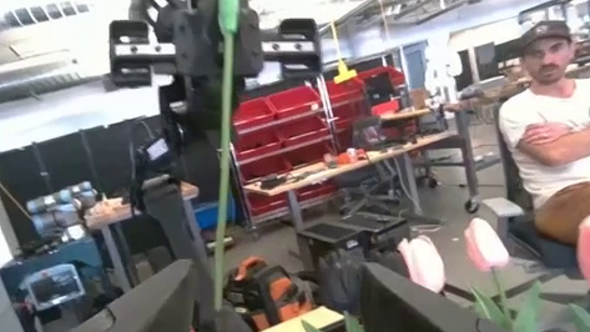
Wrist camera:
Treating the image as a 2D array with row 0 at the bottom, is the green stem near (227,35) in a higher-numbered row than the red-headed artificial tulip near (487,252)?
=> yes
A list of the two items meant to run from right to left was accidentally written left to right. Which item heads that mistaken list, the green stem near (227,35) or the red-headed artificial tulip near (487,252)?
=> the green stem
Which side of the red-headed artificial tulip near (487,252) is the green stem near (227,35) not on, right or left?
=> right
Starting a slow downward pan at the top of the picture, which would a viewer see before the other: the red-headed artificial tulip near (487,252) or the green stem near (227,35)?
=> the green stem
